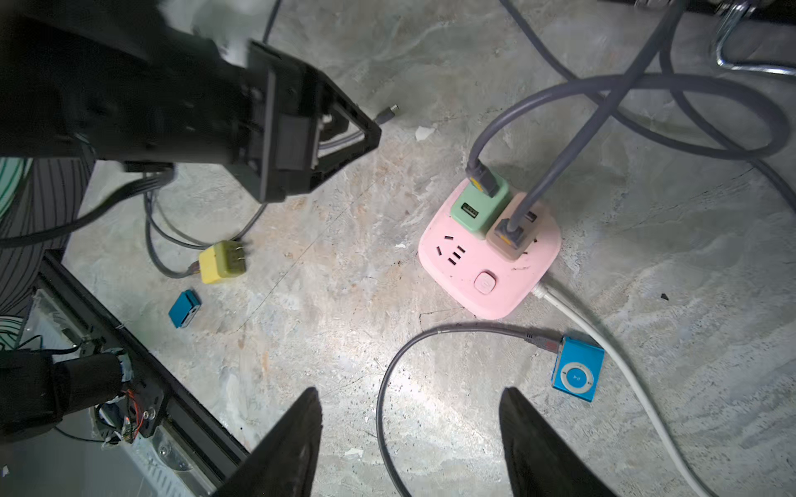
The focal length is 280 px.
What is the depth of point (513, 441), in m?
0.085
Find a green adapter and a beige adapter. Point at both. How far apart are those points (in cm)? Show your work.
Green adapter: pixel (477, 206), depth ≈ 19.0 cm
Beige adapter: pixel (500, 241), depth ≈ 18.3 cm
Offset across the image ≈ 2.6 cm
Depth offset = 19.0 - 18.3 = 0.7 cm
Total distance = sqrt(offset across the image^2 + depth offset^2) = sqrt(2.6^2 + 0.7^2) = 2.7 cm
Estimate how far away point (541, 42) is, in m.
0.259
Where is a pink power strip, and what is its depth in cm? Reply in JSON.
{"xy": [486, 266], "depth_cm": 23.0}
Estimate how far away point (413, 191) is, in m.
0.287
